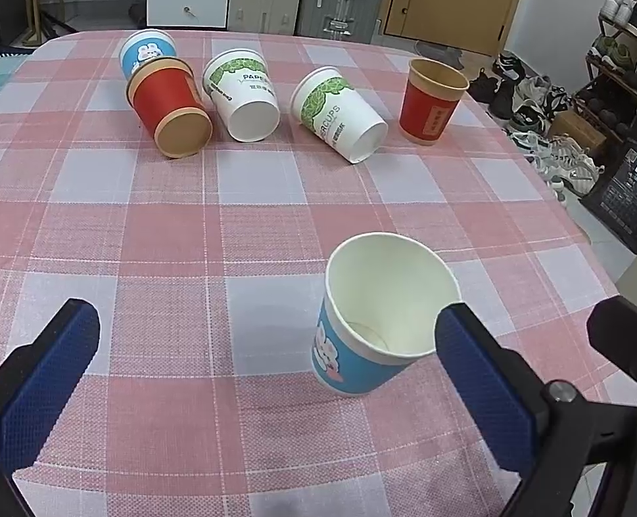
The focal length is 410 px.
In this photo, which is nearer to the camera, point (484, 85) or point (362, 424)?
point (362, 424)

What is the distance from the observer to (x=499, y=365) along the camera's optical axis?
0.090 m

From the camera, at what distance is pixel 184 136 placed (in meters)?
0.336

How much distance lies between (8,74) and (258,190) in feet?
2.035

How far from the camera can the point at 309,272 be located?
0.304 metres

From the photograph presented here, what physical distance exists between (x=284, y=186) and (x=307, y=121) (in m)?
0.083

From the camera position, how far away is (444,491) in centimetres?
21.4

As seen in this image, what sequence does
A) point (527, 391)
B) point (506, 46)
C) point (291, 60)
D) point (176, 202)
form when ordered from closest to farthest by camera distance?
1. point (527, 391)
2. point (176, 202)
3. point (291, 60)
4. point (506, 46)

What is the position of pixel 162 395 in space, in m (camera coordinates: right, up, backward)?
(-0.089, -0.085, -0.219)

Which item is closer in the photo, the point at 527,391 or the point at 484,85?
the point at 527,391

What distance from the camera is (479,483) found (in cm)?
21.9

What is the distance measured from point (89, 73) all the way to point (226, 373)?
0.432 m

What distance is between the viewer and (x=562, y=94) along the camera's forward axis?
1.788 m

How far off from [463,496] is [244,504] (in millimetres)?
132

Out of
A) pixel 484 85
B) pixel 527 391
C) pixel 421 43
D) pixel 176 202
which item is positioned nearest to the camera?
pixel 527 391

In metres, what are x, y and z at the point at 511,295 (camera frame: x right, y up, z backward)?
(0.171, -0.038, -0.331)

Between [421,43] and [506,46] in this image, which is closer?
[421,43]

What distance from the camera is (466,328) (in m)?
0.106

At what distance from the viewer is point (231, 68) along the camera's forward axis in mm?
366

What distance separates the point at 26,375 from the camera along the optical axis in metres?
0.066

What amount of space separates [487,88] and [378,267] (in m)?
1.783

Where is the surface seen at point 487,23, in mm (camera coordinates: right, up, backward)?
(1186, 1480, -2192)

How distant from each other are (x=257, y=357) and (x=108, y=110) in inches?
12.71
